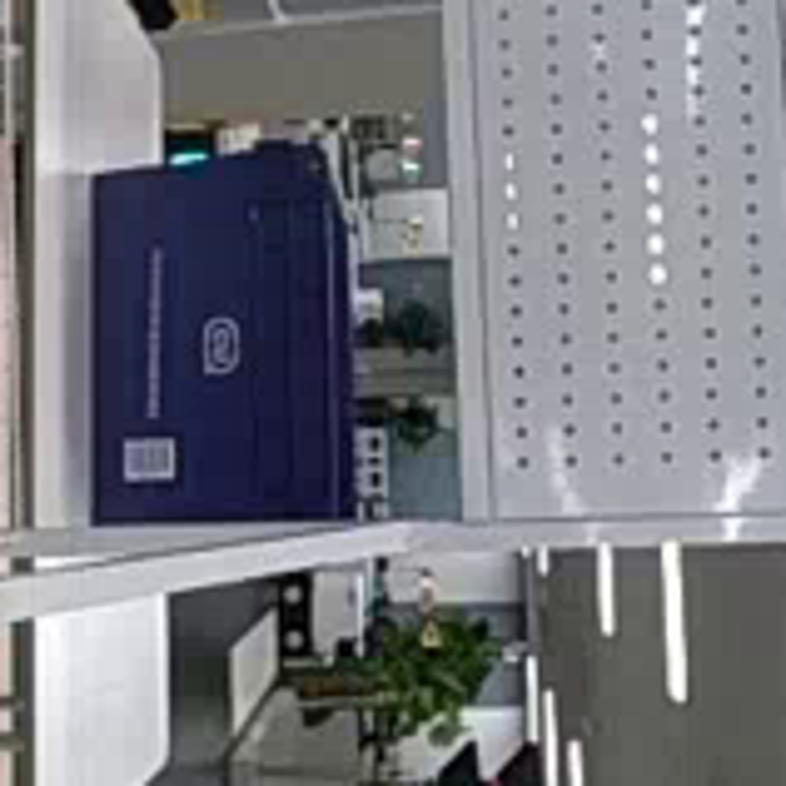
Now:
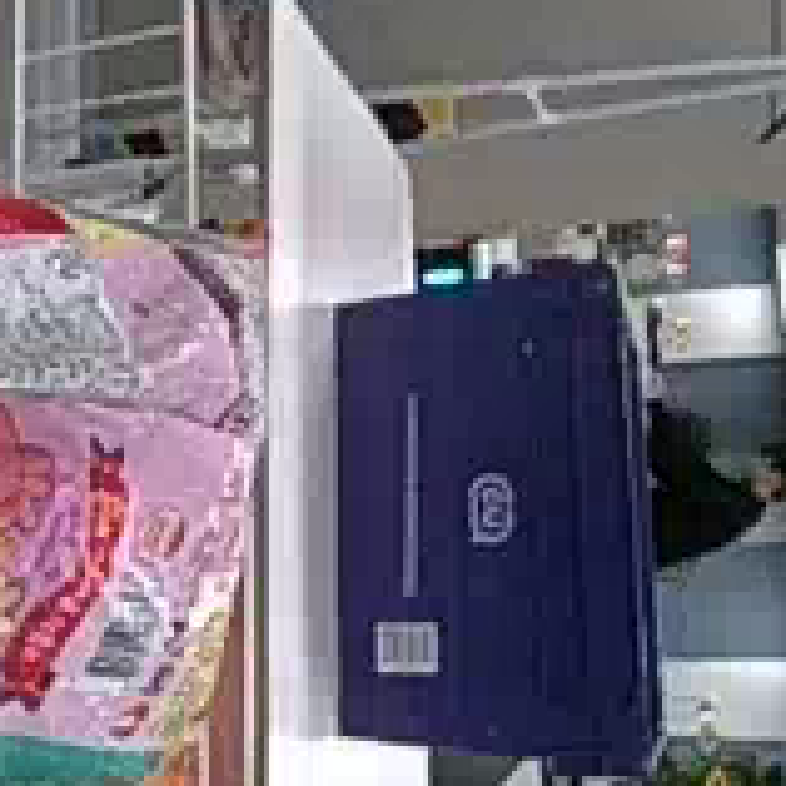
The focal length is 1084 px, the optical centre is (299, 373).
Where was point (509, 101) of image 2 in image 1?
[250, 2]
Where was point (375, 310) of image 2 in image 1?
[125, 179]
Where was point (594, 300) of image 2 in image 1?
[307, 179]
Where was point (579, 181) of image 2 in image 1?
[307, 77]
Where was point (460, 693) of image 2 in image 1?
[194, 494]
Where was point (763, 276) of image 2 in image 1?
hidden
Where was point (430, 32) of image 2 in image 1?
out of view
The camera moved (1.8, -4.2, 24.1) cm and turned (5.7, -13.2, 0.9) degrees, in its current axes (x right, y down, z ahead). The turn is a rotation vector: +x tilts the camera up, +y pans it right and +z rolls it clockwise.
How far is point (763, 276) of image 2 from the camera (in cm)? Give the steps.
Same point in image 1: hidden, so can't triangulate
Depth by eye ≈ 918.0 cm
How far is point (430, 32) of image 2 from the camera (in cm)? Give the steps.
Same point in image 1: out of view, so can't triangulate
Depth by eye ≈ 221.9 cm
